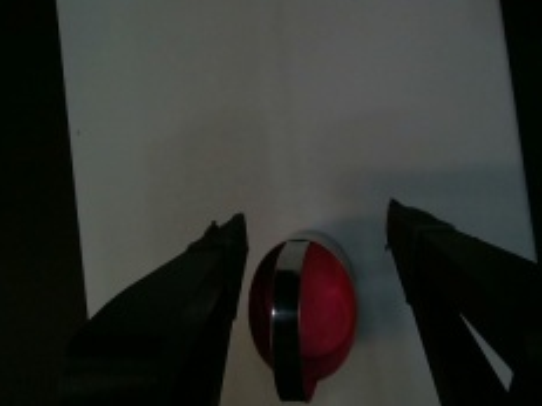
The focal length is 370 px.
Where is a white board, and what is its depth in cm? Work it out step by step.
Location: (256, 50)
Edge pixels: (76, 178), (517, 133)
Size in pixels = √((517 − 76)² + (178 − 133)²) = 443 px
Real size ≈ 24.3 cm
Depth = focal length × real size ÷ size in pixels = 370 × 24.3 ÷ 443 = 20.3 cm
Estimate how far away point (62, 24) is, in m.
0.221
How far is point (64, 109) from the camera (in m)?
0.220
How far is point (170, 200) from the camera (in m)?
0.208
